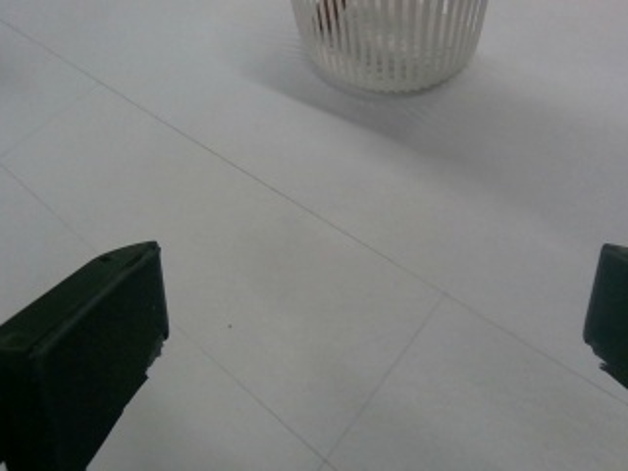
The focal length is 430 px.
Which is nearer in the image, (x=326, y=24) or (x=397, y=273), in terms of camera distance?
(x=397, y=273)

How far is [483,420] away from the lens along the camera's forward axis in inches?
6.83

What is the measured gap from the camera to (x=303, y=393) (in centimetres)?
19.2

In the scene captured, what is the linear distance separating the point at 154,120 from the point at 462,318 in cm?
24.3

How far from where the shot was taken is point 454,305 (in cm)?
20.0

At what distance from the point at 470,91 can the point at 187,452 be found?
0.26m

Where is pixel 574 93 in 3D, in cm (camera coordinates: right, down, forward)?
(16.2, -8.8, 25.6)

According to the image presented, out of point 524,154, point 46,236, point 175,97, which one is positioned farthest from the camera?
point 175,97

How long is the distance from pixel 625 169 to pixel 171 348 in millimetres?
256

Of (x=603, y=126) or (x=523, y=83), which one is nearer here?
(x=603, y=126)

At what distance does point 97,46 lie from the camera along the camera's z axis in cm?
36.7

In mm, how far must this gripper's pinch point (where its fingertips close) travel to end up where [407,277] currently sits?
106

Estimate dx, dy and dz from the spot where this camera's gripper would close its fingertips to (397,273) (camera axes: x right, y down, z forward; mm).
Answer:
(28, 13, 102)

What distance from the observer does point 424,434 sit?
17.5 centimetres

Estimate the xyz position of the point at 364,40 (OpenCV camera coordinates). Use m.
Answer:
(0.029, -0.114, 0.247)

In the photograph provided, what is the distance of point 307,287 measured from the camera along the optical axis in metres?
0.22

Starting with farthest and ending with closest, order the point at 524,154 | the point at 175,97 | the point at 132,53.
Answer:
the point at 132,53
the point at 175,97
the point at 524,154

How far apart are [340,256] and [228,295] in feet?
0.20

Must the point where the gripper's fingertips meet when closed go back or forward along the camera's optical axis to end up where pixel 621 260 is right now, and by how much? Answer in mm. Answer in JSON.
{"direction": "back", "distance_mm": 32}

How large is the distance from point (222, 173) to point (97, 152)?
0.319 feet

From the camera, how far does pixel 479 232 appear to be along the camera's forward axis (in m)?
0.22

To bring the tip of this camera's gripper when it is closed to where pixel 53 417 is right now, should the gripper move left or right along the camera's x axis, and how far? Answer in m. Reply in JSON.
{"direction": "left", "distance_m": 0.051}

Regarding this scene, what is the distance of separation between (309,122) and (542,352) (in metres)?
0.19

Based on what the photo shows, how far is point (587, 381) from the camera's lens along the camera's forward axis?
0.570 ft

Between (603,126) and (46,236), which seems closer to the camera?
(603,126)

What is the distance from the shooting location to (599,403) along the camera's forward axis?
0.555 ft

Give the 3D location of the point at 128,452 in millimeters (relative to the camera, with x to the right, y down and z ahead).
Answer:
(-82, 96, 192)
